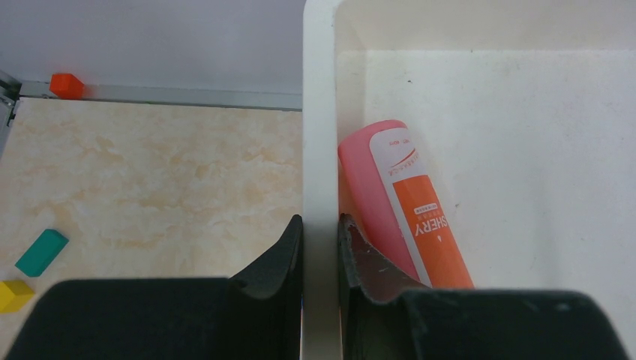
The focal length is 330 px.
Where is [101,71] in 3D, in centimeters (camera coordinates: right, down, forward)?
(-29.5, -14.4, 42.7)

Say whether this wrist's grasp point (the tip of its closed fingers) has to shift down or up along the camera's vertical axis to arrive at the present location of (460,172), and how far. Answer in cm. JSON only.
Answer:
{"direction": "up", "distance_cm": 2.3}

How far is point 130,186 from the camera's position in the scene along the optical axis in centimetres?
40.4

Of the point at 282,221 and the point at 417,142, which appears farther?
the point at 282,221

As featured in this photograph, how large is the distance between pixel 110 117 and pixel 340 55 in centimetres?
38.9

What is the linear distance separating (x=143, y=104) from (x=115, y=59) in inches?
2.42

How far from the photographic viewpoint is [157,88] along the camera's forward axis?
454mm

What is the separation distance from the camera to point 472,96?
17.0 cm

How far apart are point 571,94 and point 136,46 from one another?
1.377 ft

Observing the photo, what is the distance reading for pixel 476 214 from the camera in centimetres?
15.6

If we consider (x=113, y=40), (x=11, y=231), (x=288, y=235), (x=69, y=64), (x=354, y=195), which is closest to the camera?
(x=288, y=235)

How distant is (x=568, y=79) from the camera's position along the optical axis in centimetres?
17.3

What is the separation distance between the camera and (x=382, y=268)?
0.277 feet

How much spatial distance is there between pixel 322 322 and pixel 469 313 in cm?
9.2

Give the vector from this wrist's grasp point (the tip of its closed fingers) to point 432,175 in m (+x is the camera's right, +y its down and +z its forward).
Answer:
(0.054, -0.021, 0.011)

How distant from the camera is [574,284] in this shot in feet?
0.496

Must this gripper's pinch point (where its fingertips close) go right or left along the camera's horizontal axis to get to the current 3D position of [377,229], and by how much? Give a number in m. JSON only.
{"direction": "right", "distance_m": 0.022}

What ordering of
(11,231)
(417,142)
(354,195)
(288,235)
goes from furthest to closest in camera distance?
(11,231) > (417,142) > (354,195) > (288,235)

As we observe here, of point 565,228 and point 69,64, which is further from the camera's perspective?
point 69,64

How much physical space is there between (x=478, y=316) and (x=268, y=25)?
356 millimetres

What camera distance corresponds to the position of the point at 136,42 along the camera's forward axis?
1.202 feet

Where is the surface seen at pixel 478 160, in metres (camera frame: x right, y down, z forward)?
(0.078, -0.010, 0.162)

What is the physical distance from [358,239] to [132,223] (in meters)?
0.375

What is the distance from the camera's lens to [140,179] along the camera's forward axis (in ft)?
1.333

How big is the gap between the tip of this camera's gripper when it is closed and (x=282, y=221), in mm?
252

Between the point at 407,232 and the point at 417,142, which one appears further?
the point at 417,142

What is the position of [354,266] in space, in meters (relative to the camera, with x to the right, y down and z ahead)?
(0.008, 0.023, 0.086)
